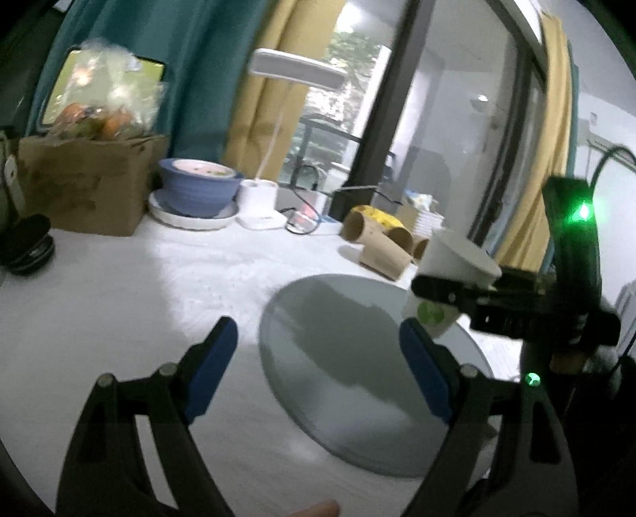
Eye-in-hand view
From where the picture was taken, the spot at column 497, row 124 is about 84.7 cm away.
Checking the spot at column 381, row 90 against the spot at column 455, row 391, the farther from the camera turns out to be the spot at column 381, row 90.
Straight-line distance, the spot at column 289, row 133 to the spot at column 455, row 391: 51.7 cm.
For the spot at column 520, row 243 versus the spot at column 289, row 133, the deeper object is the spot at column 520, row 243.
